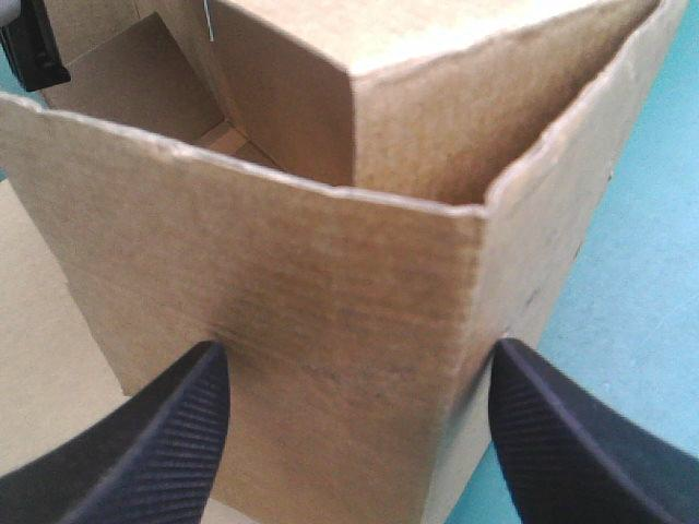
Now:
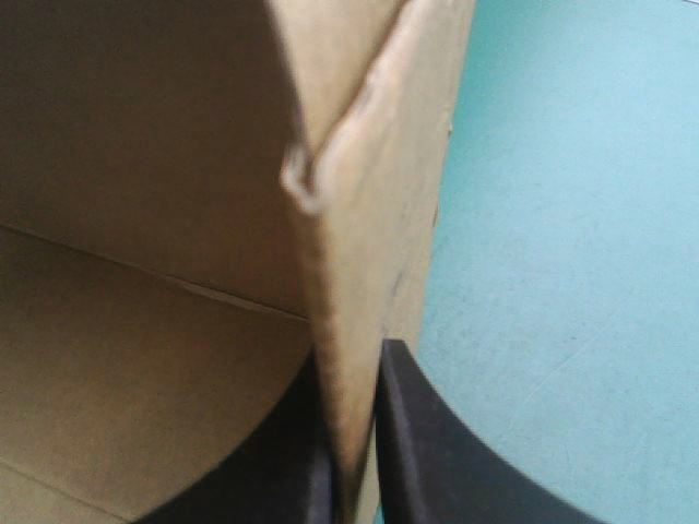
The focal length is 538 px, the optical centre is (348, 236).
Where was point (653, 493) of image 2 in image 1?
out of view
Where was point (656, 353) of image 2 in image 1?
out of view
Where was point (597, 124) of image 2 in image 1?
out of view
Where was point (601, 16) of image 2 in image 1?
out of view
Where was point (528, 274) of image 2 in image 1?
[687, 195]
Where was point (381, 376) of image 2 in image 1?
on the gripper
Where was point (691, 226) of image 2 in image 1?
out of view
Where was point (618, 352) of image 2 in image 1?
out of view
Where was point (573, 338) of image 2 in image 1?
out of view
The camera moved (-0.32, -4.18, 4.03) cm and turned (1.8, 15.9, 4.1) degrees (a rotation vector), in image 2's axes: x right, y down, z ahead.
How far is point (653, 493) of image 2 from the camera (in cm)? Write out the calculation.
Match in image 1: out of view, so can't triangulate
Depth ≈ 22.9 cm
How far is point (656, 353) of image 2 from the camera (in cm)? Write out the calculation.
Match in image 1: out of view, so can't triangulate
Depth ≈ 26.3 cm
